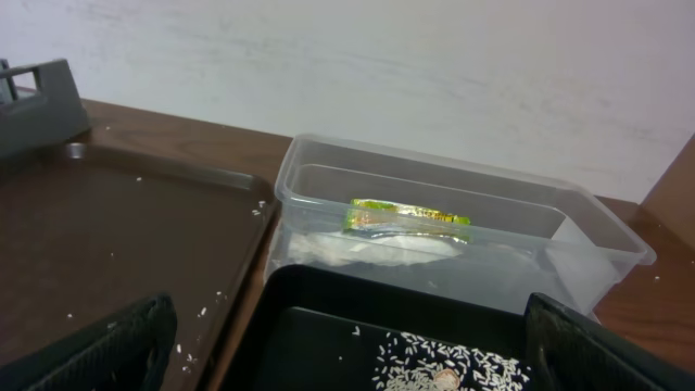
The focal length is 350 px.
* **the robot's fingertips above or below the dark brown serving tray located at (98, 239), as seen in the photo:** below
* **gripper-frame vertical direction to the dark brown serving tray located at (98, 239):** down
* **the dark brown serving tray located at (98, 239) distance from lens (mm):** 328
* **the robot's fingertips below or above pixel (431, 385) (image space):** above
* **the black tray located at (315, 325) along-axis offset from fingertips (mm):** 148
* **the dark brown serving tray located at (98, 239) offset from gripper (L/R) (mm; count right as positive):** -232
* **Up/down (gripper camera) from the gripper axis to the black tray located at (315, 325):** down
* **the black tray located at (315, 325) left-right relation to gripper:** left
